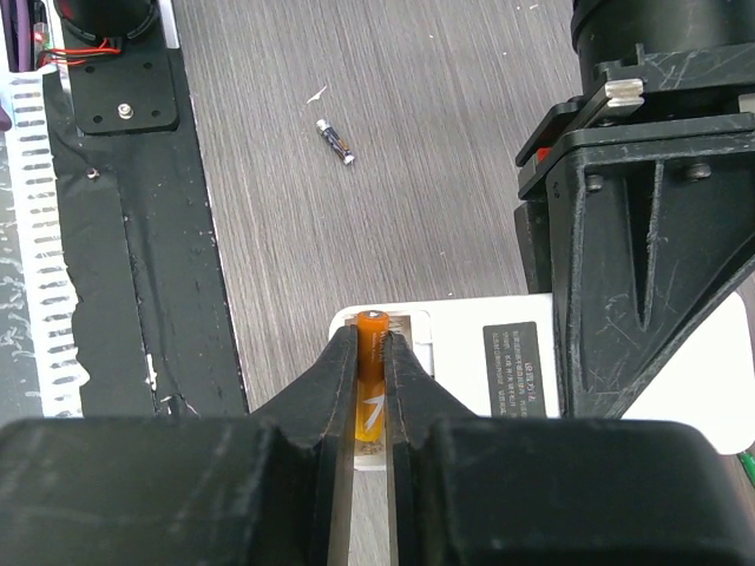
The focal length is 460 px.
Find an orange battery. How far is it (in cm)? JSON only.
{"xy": [373, 321], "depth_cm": 13.7}
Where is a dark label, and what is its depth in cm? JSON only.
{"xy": [512, 353], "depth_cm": 14.5}
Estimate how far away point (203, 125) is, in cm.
35.9
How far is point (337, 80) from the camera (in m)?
0.391
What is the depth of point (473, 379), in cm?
14.6
